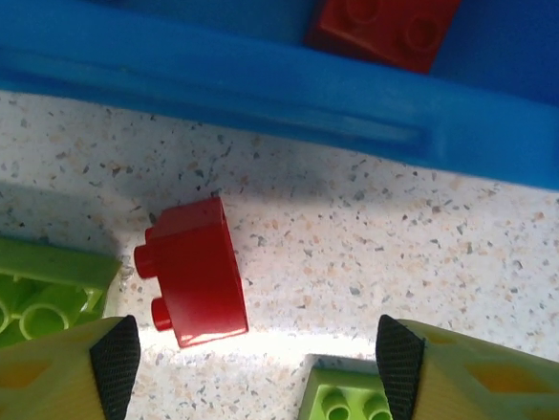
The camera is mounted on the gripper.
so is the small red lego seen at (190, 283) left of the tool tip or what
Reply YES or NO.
YES
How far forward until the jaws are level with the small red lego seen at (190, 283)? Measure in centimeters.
Around 0.7 cm to go.
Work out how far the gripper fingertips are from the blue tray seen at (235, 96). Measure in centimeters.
approx 6.0 cm
